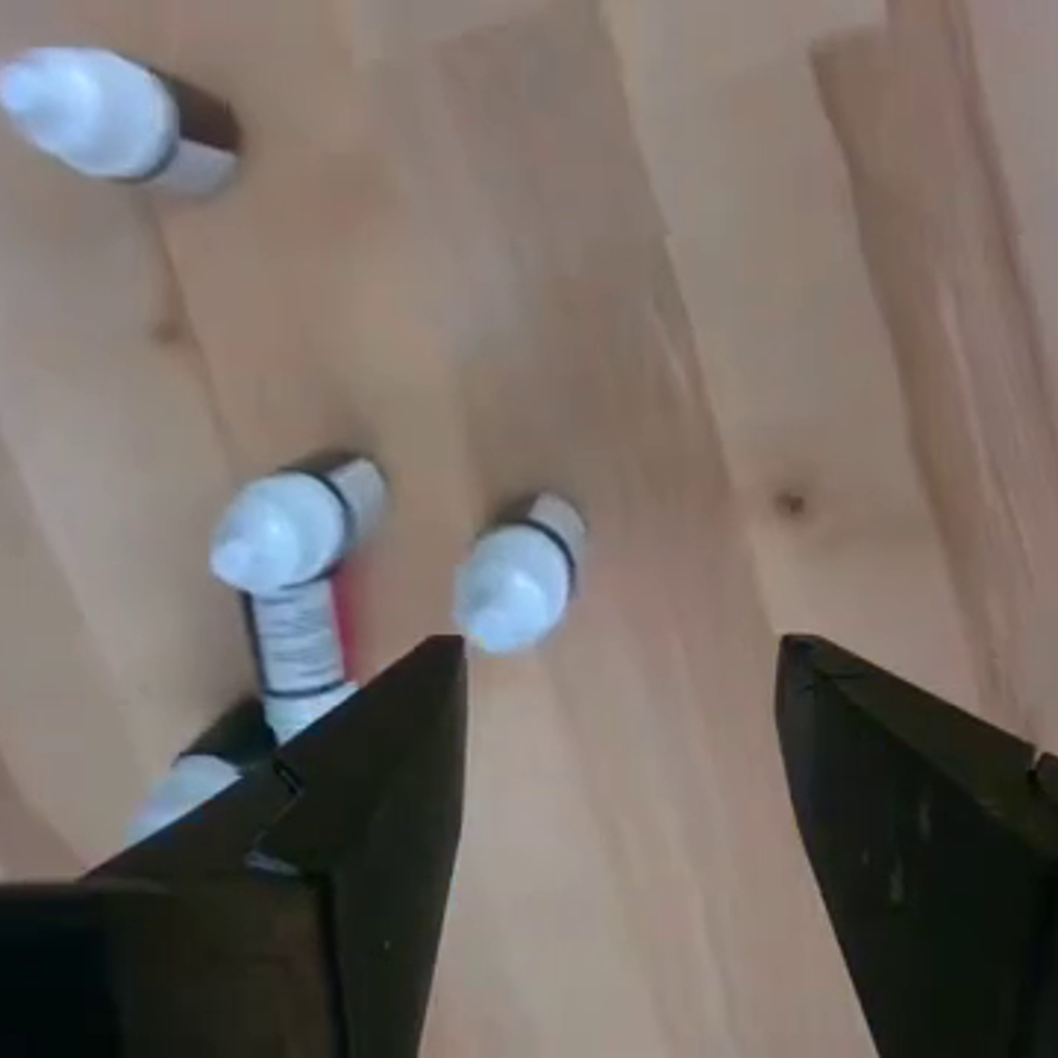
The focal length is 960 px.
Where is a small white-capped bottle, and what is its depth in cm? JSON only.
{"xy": [133, 127], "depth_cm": 13.9}
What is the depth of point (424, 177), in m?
0.17
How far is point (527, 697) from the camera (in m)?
0.19
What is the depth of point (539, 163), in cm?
16.5
